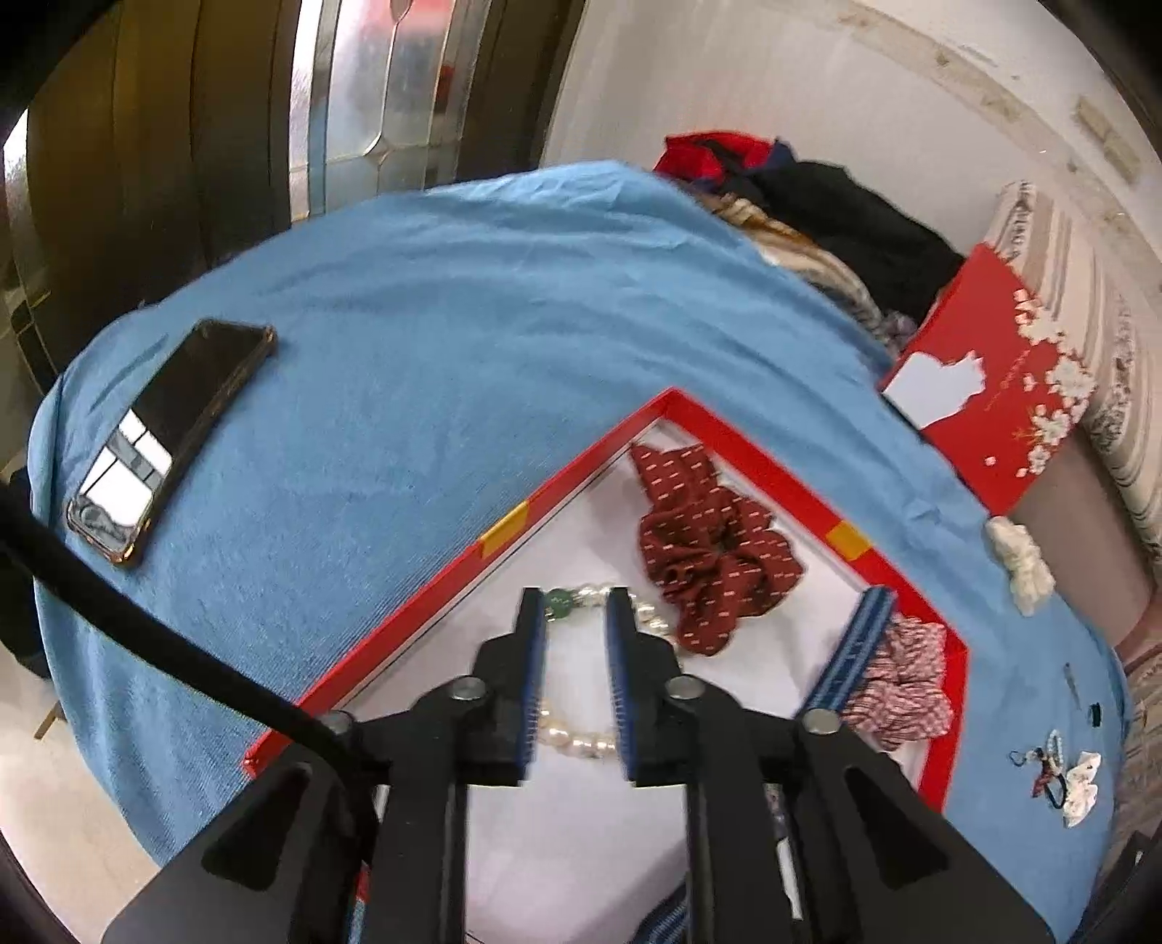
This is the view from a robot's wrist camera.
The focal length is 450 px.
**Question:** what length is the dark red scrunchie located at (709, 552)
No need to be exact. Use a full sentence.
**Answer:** Along its longest axis, the dark red scrunchie located at (709, 552) measures 9 cm.

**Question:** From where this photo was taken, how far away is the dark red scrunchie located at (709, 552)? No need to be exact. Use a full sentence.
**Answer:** The camera sees the dark red scrunchie located at (709, 552) at a depth of 18 cm.

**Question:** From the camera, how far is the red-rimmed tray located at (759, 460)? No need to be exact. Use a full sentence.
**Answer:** The range from the camera to the red-rimmed tray located at (759, 460) is 24 cm.

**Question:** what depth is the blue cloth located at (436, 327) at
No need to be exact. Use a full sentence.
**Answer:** The distance between the lens and the blue cloth located at (436, 327) is 26 cm.

